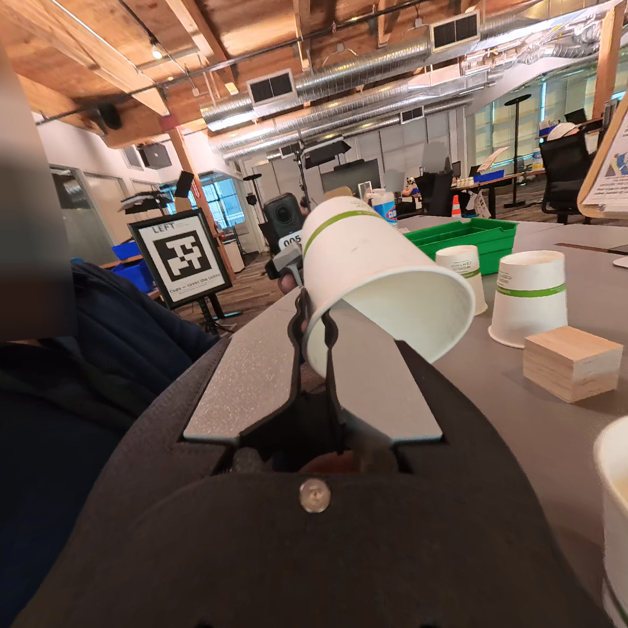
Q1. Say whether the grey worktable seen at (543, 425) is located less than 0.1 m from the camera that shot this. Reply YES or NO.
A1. NO

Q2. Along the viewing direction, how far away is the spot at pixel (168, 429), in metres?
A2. 0.065

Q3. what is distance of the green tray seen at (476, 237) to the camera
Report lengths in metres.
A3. 0.564

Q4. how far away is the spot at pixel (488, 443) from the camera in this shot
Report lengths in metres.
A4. 0.063

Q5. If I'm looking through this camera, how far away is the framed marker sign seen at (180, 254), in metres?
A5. 0.942

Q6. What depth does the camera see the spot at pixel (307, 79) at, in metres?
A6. 3.928

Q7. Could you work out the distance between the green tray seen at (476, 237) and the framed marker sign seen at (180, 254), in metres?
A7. 0.909

